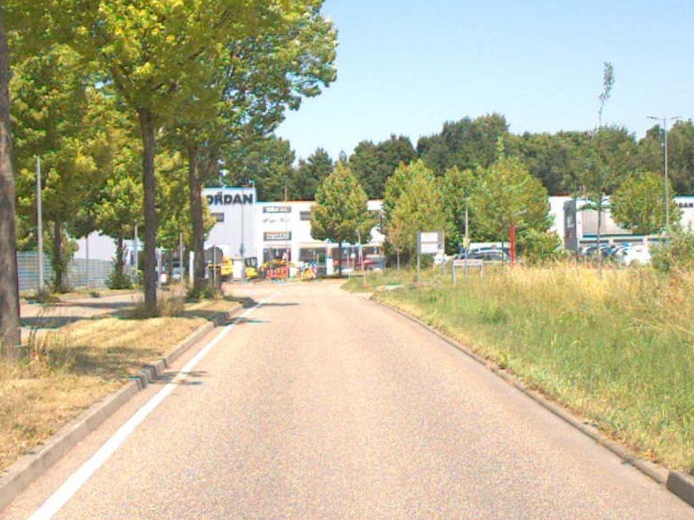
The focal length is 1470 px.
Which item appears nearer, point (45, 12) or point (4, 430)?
point (4, 430)

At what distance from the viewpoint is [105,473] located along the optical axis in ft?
32.2

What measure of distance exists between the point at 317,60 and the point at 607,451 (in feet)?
105

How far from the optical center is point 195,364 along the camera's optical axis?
739 inches

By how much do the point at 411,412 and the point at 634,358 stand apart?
113 inches

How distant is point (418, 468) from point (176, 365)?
9.29 metres

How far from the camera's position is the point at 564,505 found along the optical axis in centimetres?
840

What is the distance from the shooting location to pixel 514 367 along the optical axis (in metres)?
16.8

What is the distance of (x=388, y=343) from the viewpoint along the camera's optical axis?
904 inches

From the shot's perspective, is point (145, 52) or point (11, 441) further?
point (145, 52)

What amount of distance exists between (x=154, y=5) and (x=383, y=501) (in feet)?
58.7

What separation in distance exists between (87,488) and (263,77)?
102 feet

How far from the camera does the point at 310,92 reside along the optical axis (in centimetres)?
4123

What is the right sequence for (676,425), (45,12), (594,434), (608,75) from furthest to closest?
(608,75), (45,12), (594,434), (676,425)

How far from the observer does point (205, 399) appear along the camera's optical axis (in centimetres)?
1454

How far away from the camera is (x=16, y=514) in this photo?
8419 millimetres

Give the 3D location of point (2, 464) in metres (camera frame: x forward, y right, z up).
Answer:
(9.35, -2.17, -1.22)

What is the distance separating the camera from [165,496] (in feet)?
29.3

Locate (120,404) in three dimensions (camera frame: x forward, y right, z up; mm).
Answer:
(13724, -2100, -1274)

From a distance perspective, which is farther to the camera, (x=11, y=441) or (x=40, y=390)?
(x=40, y=390)

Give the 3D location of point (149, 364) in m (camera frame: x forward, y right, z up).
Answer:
(17.37, -2.32, -1.17)

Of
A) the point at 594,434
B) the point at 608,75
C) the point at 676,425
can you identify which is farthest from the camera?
the point at 608,75

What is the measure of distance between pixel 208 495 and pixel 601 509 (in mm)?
2378
